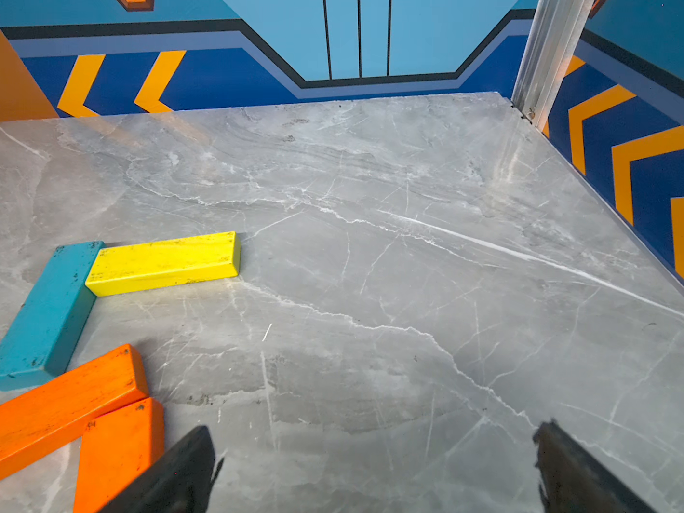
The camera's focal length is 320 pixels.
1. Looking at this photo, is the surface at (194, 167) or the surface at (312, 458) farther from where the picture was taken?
Of the surface at (194, 167) and the surface at (312, 458), the more distant from the viewpoint is the surface at (194, 167).
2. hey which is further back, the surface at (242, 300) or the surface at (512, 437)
As for the surface at (242, 300) and the surface at (512, 437), the farther away is the surface at (242, 300).
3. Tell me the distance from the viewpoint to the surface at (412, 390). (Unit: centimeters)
The surface at (412, 390) lies at roughly 17.6 cm from the camera.
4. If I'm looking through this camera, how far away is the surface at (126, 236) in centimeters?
The range from the camera to the surface at (126, 236) is 27.3 cm.
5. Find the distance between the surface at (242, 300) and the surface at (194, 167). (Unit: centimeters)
The surface at (194, 167) lies at a distance from the surface at (242, 300) of about 16.7 cm.
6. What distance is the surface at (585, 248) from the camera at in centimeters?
From the viewpoint of this photo, the surface at (585, 248) is 22.9 cm away.
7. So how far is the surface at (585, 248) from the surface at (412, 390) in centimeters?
The real-world distance between the surface at (585, 248) and the surface at (412, 390) is approximately 17.4 cm.
